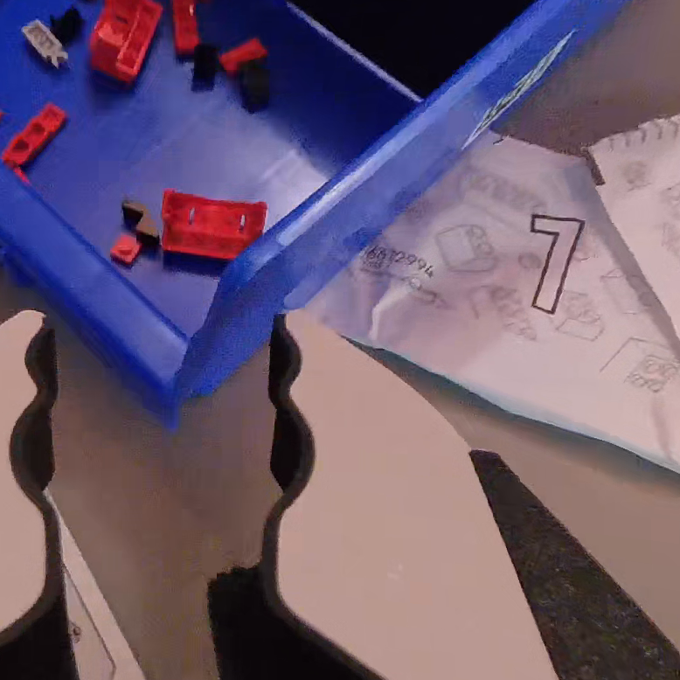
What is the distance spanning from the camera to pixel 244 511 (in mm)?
205

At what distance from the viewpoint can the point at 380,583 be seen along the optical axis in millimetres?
76

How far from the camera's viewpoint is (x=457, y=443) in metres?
0.099

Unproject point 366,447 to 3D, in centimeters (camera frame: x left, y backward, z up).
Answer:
(-0.3, -9.5, -1.4)

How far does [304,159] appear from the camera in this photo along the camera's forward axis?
0.250 meters

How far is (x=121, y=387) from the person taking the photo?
0.693ft

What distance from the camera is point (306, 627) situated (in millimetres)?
70

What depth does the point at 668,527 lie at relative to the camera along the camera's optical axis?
0.228 m

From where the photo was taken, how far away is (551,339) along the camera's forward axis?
0.235 meters

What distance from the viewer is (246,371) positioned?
0.725 ft

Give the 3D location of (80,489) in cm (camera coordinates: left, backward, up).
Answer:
(7.8, -19.8, -4.5)
